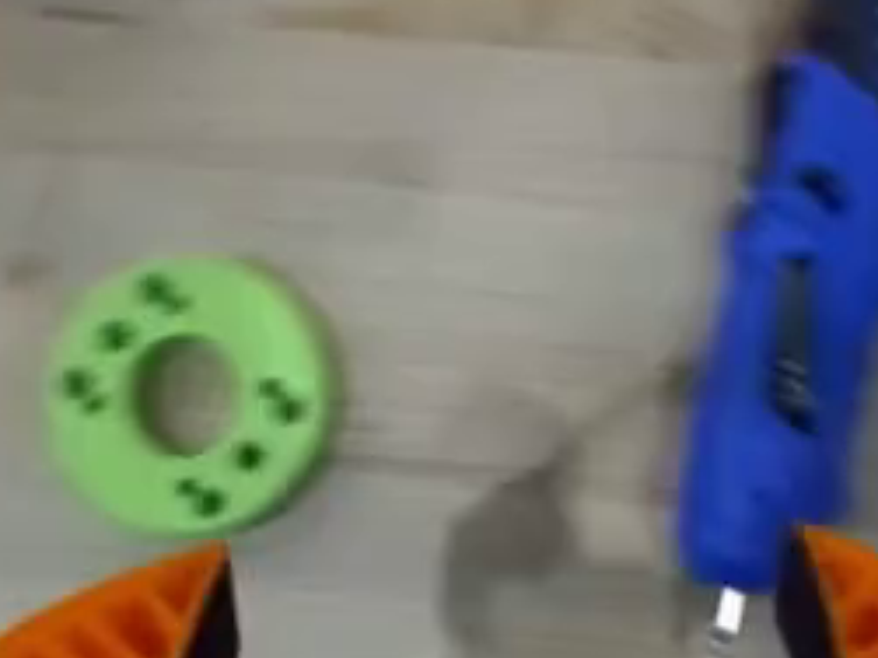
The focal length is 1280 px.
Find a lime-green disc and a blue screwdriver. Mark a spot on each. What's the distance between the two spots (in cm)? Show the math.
Lime-green disc: pixel (187, 495), depth ≈ 40.1 cm
Blue screwdriver: pixel (816, 285), depth ≈ 35.1 cm
Gap in the image plane ≈ 19.2 cm
Depth gap = 40.1 - 35.1 = 5.0 cm
Distance = sqrt(gap in the image plane^2 + depth gap^2) = sqrt(19.2^2 + 5.0^2) = 19.8 cm
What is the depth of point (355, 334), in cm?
41.0
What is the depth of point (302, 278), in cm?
41.1
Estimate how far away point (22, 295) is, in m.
0.423
